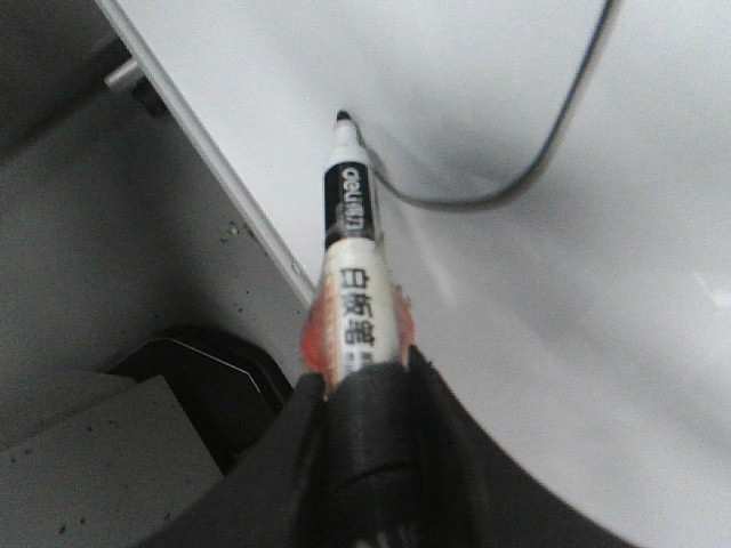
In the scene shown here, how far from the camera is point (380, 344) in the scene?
0.385 feet

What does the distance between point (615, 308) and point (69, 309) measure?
1.074 metres

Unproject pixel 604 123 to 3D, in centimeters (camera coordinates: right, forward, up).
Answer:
(4.8, 11.1, 2.7)

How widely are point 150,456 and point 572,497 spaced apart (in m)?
0.625

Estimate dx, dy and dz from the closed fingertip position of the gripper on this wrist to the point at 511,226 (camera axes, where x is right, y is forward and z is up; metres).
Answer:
(0.034, 0.025, 0.041)

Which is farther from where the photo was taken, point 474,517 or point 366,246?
point 366,246

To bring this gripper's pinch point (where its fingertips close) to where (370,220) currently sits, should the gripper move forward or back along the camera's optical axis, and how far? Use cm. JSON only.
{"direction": "forward", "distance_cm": 2.6}

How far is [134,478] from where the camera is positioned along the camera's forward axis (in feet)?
2.092

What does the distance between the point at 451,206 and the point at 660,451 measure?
0.259 ft

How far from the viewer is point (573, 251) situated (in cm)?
13.0

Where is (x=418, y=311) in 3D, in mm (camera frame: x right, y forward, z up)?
(19, 190, -17)

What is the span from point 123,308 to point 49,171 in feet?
1.008

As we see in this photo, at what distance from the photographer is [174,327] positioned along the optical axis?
990 millimetres

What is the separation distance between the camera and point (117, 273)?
3.356 ft

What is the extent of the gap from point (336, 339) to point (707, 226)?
0.074m

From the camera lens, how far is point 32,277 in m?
1.042

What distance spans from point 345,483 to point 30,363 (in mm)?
1125

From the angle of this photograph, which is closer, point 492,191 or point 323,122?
point 492,191

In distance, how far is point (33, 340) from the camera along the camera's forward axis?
1.025m

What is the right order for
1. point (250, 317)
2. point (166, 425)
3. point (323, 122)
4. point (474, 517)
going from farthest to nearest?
point (250, 317) > point (166, 425) > point (323, 122) > point (474, 517)

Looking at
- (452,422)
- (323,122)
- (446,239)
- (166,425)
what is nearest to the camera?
(452,422)

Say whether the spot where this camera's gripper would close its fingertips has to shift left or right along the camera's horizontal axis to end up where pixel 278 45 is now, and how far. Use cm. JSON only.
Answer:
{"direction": "left", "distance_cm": 3.0}

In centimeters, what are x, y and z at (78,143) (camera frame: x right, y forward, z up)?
(-53.5, 107.0, 22.2)

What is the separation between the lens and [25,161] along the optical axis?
1.079 metres

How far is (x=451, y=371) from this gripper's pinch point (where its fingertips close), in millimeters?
79

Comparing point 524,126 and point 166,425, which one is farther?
point 166,425

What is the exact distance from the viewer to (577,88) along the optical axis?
11.3cm
